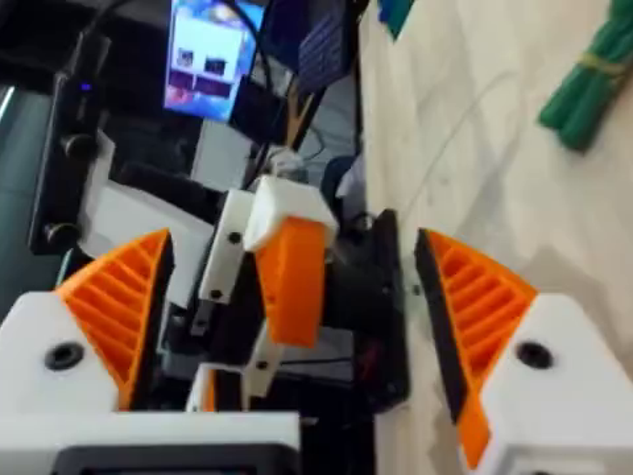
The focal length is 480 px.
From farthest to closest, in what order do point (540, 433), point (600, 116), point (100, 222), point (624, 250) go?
point (100, 222) > point (600, 116) > point (624, 250) > point (540, 433)

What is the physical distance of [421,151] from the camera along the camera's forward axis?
497 mm

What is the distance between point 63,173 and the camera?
0.990 ft

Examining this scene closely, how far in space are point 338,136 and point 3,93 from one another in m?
2.27

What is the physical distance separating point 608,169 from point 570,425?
7.28 inches

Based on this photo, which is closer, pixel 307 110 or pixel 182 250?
pixel 182 250

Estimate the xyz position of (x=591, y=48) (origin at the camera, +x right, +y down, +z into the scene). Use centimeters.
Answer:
(14.8, -10.3, 26.6)

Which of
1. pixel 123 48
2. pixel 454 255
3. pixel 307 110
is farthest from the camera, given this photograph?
pixel 123 48

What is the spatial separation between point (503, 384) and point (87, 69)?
0.901 feet

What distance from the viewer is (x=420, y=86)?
1.738 ft

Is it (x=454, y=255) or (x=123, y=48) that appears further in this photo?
(x=123, y=48)

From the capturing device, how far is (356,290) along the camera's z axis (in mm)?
468

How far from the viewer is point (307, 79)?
48.04 inches

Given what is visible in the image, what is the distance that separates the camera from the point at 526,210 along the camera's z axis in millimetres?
325

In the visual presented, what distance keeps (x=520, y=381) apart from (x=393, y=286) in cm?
32.7

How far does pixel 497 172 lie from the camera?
363 mm

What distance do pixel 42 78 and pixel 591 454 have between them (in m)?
3.88

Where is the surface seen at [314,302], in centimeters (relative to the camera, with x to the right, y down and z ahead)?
(-0.1, 2.8, 20.5)

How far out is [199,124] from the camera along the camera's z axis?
351.4 cm

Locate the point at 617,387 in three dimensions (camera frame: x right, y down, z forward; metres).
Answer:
(0.087, 0.044, 0.145)

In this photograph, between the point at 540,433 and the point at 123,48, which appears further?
the point at 123,48

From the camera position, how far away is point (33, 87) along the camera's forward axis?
3.23 meters

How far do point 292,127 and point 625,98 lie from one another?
5.751 feet
